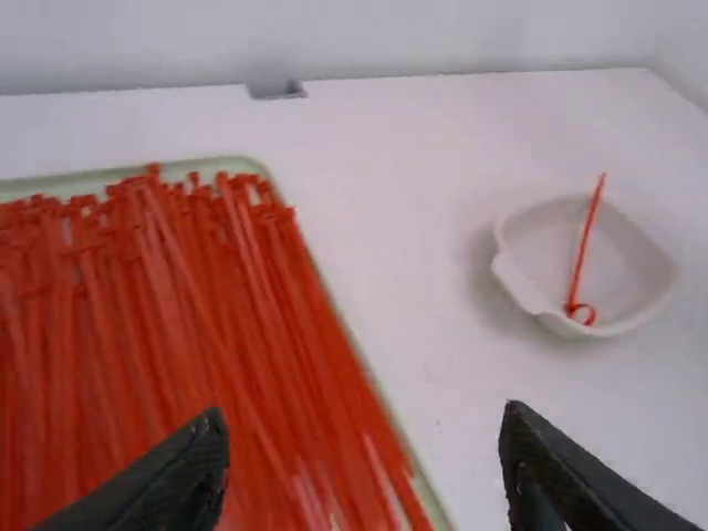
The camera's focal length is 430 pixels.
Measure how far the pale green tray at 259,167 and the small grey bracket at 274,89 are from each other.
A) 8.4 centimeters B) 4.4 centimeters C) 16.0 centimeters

C

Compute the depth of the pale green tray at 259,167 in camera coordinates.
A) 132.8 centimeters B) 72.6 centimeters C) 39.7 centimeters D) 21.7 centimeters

C

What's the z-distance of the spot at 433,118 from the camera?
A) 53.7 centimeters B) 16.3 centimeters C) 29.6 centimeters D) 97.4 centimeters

A

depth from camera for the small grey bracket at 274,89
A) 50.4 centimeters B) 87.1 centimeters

A

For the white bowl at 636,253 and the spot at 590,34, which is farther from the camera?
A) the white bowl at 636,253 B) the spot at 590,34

B

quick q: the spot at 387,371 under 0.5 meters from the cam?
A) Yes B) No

A

